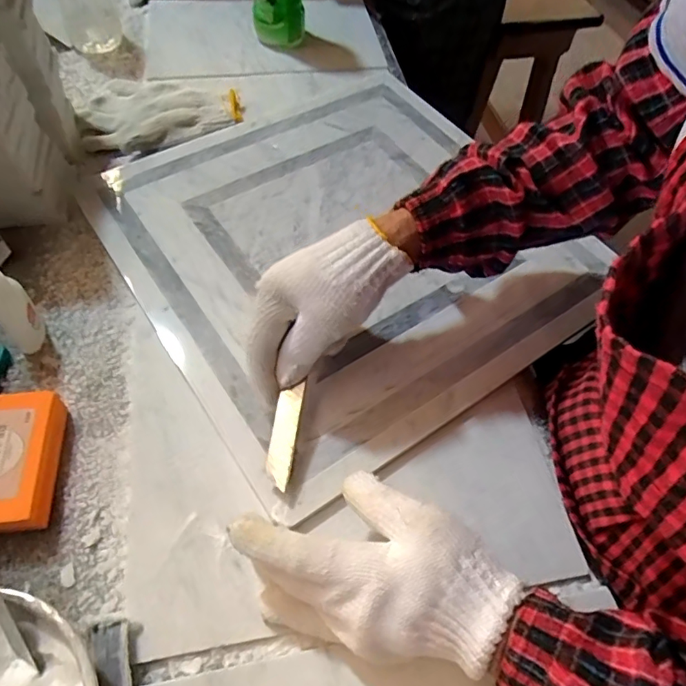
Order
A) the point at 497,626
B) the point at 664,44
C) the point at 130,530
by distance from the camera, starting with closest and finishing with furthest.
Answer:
the point at 497,626
the point at 664,44
the point at 130,530

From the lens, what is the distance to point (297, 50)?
656 mm

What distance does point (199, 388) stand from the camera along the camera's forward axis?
393mm

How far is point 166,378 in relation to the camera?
401mm

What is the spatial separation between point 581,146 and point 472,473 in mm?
234

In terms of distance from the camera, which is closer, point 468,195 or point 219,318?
point 468,195

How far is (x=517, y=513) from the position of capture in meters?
0.36

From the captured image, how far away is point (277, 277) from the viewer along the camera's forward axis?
1.103 ft

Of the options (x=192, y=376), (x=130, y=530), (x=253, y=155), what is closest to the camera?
(x=130, y=530)

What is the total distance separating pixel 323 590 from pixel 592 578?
0.640ft

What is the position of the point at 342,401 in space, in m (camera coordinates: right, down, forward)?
(-0.001, 0.045, 0.390)

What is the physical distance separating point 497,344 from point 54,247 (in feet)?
1.39

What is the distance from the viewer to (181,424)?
1.255 feet

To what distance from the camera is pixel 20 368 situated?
1.362 feet

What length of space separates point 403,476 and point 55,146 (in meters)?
0.48

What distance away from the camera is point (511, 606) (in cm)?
26.7

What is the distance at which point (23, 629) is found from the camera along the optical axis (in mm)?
283

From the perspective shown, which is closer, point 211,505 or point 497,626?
point 497,626

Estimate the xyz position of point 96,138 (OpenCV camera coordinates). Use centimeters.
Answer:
(-27.4, -22.7, 56.7)

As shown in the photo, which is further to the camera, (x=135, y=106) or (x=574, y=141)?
(x=135, y=106)

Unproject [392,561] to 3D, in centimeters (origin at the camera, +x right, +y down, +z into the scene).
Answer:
(2.7, 11.9, 27.6)

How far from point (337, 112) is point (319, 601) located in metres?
0.50

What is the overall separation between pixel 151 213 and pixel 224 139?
0.409ft
